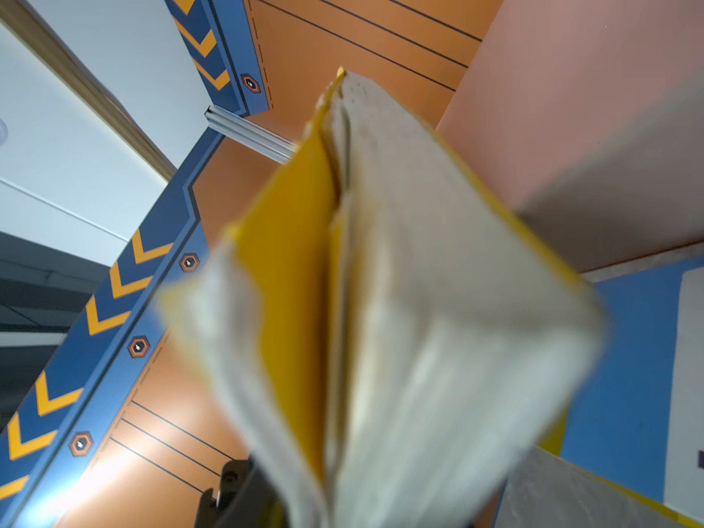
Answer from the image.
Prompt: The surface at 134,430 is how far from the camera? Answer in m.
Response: around 0.610m

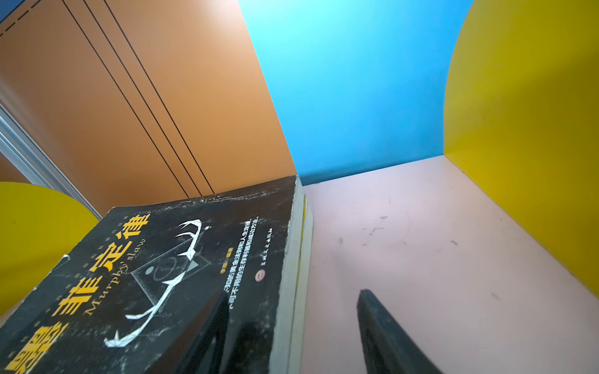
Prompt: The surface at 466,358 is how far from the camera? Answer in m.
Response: around 0.094m

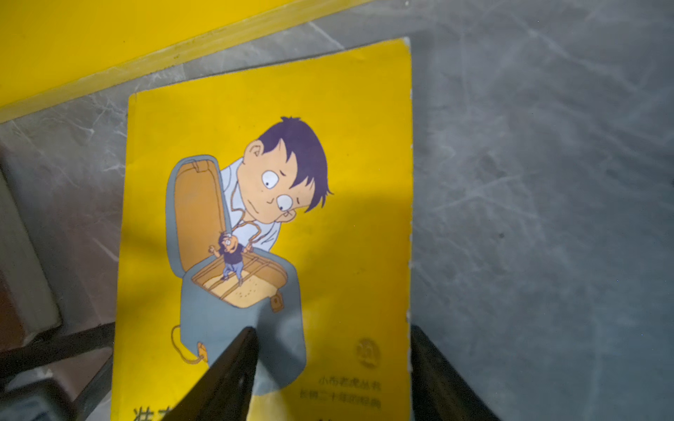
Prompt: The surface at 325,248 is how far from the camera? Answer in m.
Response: around 0.090m

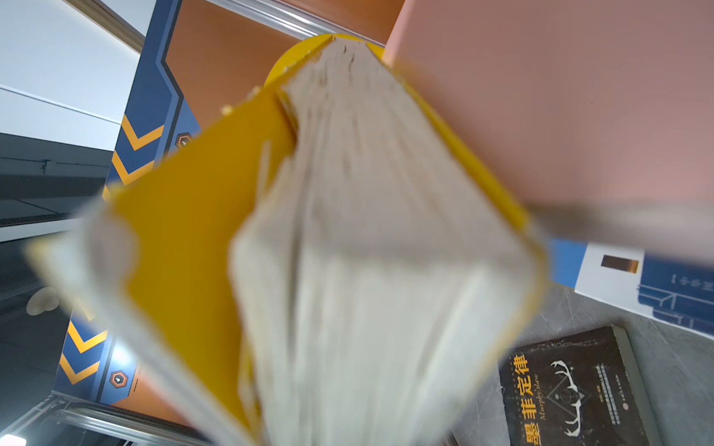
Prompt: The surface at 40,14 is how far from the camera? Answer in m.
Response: around 1.335m

